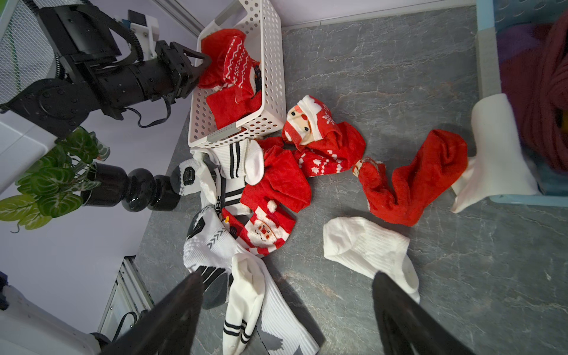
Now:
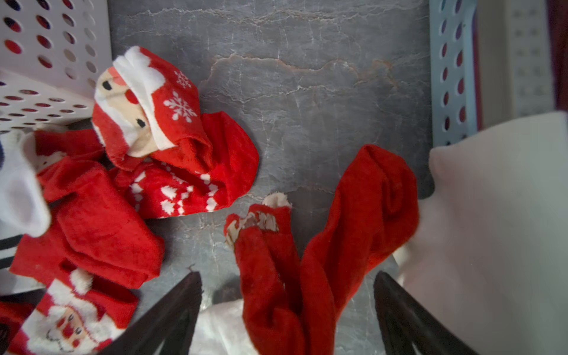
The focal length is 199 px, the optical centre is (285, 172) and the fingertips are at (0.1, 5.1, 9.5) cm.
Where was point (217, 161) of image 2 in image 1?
[343, 145]
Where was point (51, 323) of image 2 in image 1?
[256, 227]
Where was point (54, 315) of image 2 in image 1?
[256, 224]
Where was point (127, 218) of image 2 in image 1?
[298, 173]
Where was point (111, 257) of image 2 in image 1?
[289, 192]
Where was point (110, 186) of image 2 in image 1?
[292, 157]
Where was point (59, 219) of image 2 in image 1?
[266, 175]
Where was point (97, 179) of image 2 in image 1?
[287, 154]
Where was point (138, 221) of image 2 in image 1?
[302, 175]
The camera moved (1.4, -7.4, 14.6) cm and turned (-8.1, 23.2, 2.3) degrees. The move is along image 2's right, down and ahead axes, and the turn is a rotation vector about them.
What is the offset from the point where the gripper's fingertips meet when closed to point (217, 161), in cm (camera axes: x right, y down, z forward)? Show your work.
Same point in image 1: (343, 145)
Lens distortion: small
Corrected for the turn = (343, 145) rotated by (8.1, -23.2, -2.3) degrees = (259, 116)
Disparity in y = 116 - 161 = -45 px
Pixels from centre = 116 - 172 = -56 px
Depth = (focal length * move down - pixels from centre * move ahead) / disparity = (199 * (-7.4) - (-56) * 14.6) / (-45) = (-1472.6 - (-817.6)) / (-45) = -655 / (-45) = 14.6 cm
Right of the camera = (x - centre x) * depth / focal length = (217 - 285) * 14.6 / 199 = -5.0 cm
Down from the camera = (y - centre y) * depth / focal length = (161 - 172) * 14.6 / 199 = -0.8 cm
Offset = (right, down, depth) - fingertips = (-5.0, -0.8, 14.6) - (0.1, 5.1, 9.5) = (-5.1, -5.9, 5.1) cm
Between the fingers? no
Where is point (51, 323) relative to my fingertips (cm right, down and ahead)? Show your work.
Same point in image 1: (256, 227)
Lens distortion: small
Corrected for the turn = (256, 227) rotated by (8.1, -23.2, -2.3) degrees = (168, 206)
Disparity in x = 168 - 51 = 117 px
Pixels from centre = 168 - 285 = -117 px
Depth = (focal length * move right - pixels from centre * move ahead) / disparity = (199 * 1.4 - (-117) * 14.6) / 117 = (278.6 - (-1708.2)) / 117 = 1986.8 / 117 = 17.0 cm
Right of the camera ≈ -20.0 cm
Down from the camera ≈ 12.0 cm
Offset = (right, down, depth) - fingertips = (-20.0, 12.0, 17.0) - (0.1, 5.1, 9.5) = (-20.1, 6.9, 7.5) cm
Between the fingers? no
